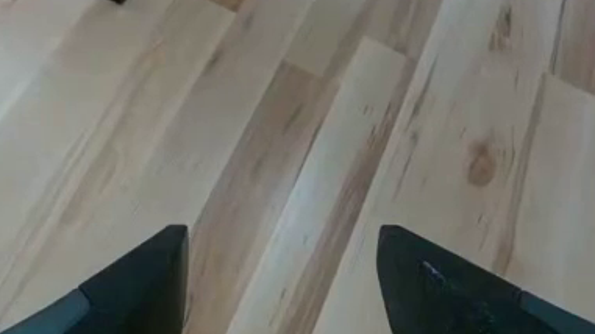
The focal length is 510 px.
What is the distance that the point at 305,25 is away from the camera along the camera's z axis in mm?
366

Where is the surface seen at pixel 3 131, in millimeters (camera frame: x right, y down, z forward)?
(-178, -21, 288)

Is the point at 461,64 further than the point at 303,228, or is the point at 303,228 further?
the point at 461,64

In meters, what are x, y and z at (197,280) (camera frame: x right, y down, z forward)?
(-0.057, 0.065, 0.285)

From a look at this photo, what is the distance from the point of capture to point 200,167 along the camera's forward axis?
30.9 centimetres

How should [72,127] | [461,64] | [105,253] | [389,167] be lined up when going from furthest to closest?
[461,64] → [389,167] → [72,127] → [105,253]

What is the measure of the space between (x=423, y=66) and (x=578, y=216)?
14.4 cm

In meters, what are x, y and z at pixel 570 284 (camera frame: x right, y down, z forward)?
(0.171, 0.074, 0.338)

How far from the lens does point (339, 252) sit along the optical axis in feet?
1.018

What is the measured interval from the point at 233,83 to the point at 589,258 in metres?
0.259

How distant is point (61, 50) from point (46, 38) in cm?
1.4

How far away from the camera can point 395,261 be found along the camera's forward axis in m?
0.098

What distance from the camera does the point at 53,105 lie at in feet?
0.989

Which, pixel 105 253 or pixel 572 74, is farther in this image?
pixel 572 74

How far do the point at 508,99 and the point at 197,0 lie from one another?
0.771ft

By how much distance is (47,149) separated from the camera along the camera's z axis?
29.1cm

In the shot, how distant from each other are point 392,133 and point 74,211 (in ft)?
0.688

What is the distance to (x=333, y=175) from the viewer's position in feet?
1.076

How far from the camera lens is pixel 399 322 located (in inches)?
3.83

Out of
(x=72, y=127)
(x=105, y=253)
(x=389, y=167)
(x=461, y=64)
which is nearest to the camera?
(x=105, y=253)

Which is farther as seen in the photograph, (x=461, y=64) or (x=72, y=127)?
(x=461, y=64)

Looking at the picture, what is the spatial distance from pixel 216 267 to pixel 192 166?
64 mm

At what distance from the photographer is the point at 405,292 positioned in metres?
0.094
